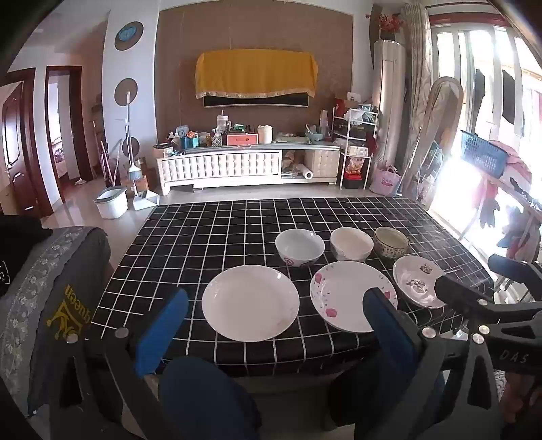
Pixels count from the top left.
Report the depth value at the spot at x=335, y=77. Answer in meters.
~1.641 m.
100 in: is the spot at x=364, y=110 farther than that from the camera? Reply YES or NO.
NO.
